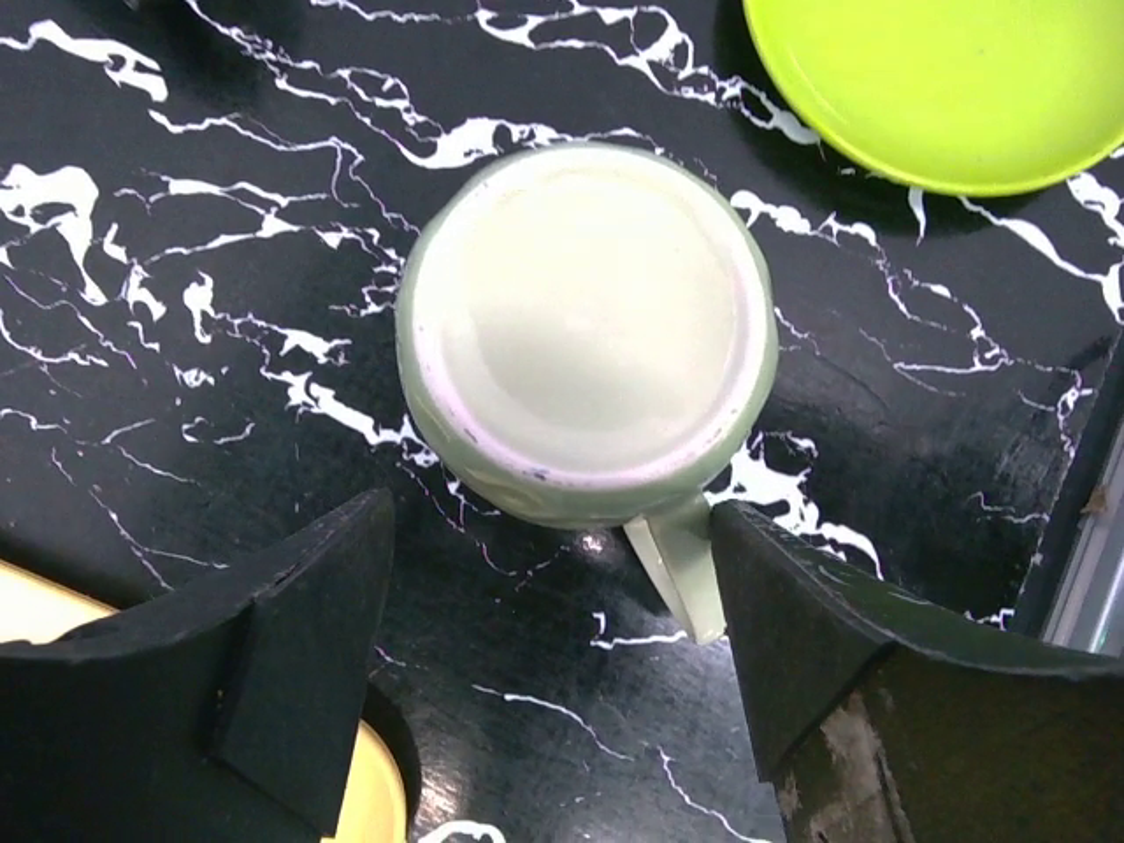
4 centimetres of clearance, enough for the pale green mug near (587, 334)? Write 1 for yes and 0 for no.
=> 0
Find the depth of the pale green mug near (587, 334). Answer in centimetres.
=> 13.7 centimetres
